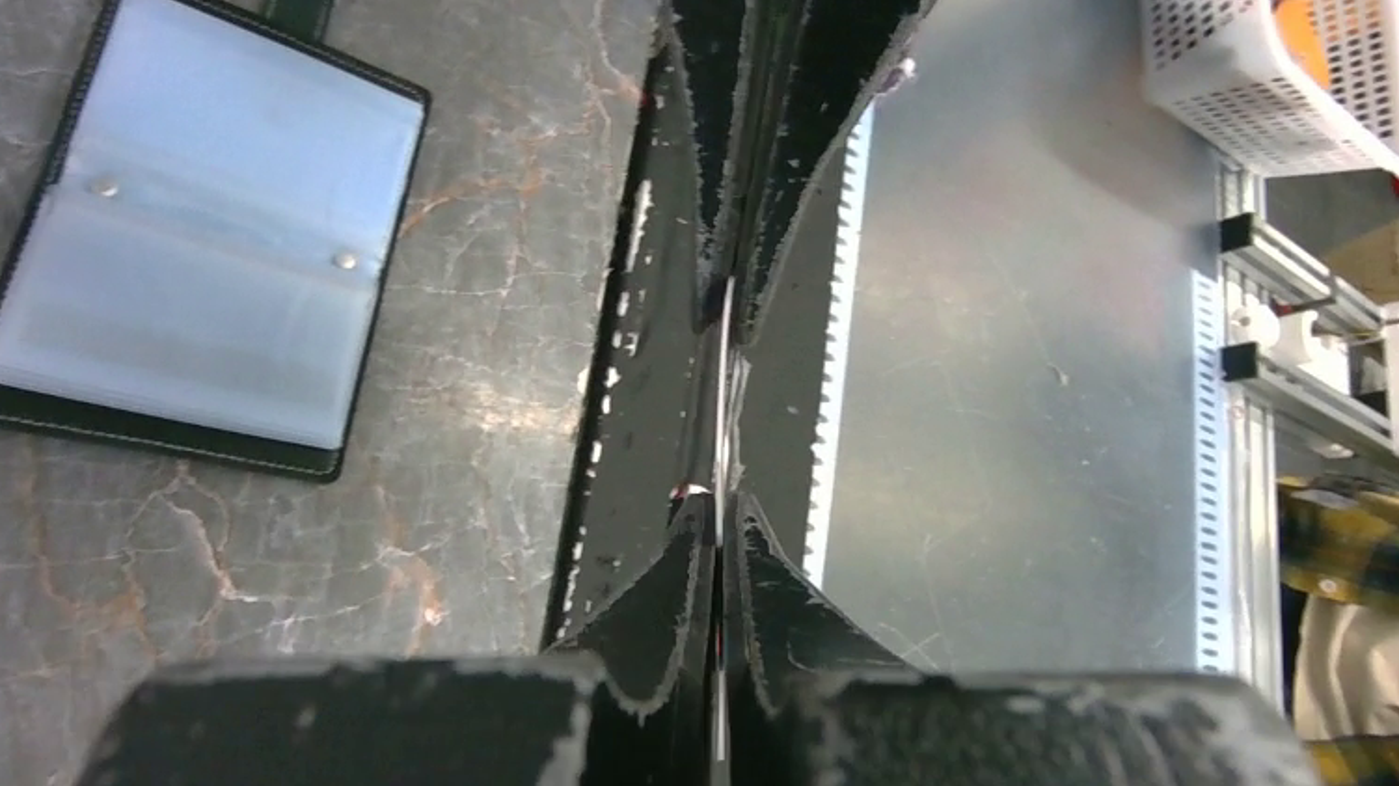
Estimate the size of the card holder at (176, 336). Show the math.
Physical size ≈ 15.3 cm
Opposite edges: (141, 447), (297, 40)
Size in the image = √((297 - 141)² + (447 - 40)²) = 436 px
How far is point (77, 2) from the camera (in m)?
0.261
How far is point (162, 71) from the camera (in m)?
0.263
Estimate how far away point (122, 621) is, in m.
0.245
